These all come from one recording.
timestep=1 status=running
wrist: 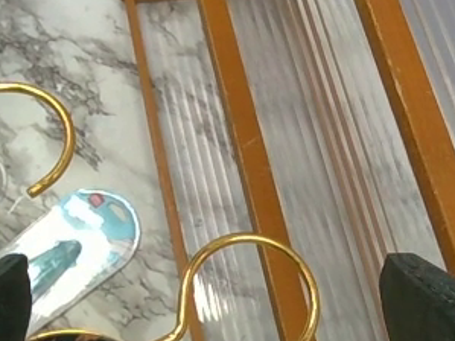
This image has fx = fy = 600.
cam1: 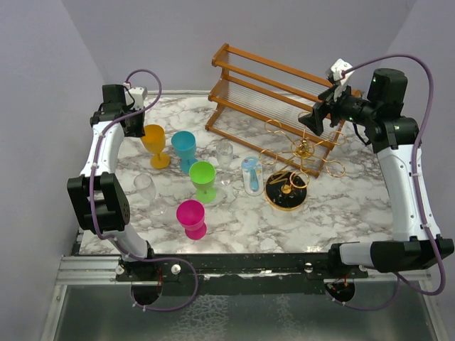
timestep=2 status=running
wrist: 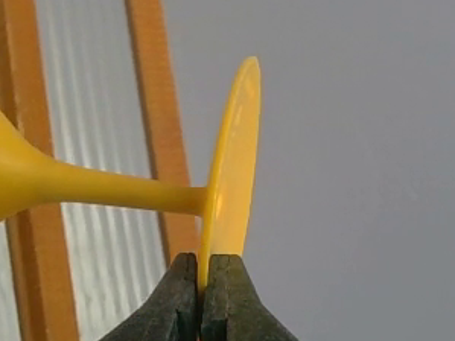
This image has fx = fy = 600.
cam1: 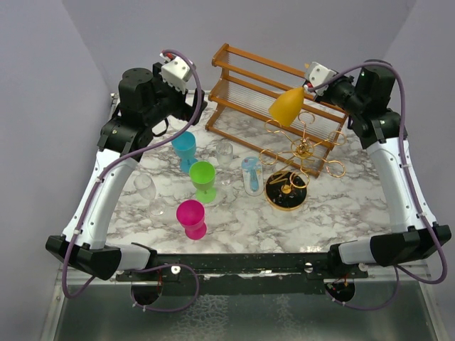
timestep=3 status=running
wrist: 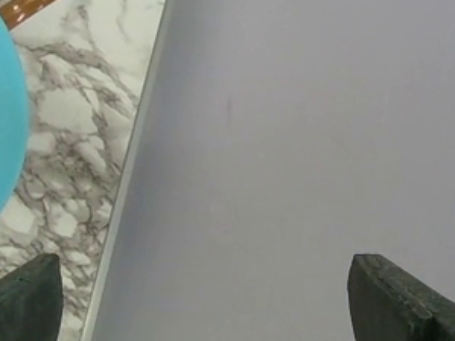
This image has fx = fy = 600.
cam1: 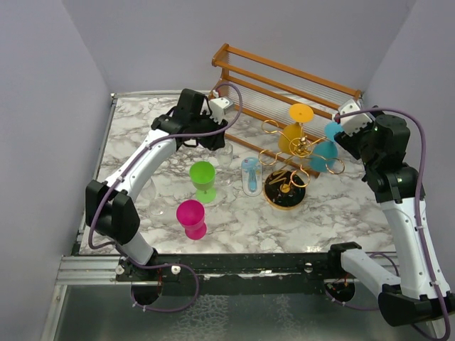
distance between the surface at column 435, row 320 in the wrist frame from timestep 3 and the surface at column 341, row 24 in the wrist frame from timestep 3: 46 cm
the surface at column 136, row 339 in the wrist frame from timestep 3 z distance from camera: 52 cm
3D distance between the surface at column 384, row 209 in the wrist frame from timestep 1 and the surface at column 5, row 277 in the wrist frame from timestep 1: 48 cm
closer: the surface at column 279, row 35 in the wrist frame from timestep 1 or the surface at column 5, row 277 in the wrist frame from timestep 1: The surface at column 5, row 277 in the wrist frame from timestep 1
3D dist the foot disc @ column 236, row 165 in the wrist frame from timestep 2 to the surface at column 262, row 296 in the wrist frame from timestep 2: 52 cm
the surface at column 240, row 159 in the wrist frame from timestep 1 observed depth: 39 cm
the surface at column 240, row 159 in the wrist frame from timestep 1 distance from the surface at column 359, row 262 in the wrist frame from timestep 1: 21 cm
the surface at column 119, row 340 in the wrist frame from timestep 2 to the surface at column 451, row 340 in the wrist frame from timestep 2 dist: 56 cm
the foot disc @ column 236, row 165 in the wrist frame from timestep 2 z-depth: 16 cm
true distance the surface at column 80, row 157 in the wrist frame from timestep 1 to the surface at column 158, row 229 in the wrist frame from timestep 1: 10 cm
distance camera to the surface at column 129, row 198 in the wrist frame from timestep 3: 59 cm
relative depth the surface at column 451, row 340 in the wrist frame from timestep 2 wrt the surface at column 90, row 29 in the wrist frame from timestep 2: 26 cm
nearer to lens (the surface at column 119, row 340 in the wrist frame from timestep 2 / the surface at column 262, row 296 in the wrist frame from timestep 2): The surface at column 119, row 340 in the wrist frame from timestep 2
